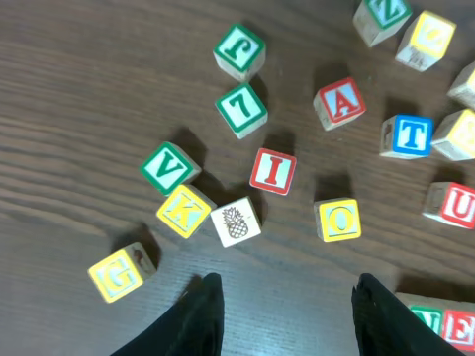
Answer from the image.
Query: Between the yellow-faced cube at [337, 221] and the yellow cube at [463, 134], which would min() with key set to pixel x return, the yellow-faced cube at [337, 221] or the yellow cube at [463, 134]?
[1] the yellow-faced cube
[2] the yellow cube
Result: 1
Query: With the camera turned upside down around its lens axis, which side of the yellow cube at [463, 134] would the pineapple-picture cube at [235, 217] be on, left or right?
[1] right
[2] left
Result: 1
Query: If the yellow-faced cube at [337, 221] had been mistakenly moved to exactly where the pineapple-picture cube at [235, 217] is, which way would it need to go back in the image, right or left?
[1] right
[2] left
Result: 1
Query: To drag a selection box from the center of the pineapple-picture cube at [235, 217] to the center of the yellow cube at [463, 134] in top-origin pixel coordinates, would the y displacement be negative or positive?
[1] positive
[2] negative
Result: 2
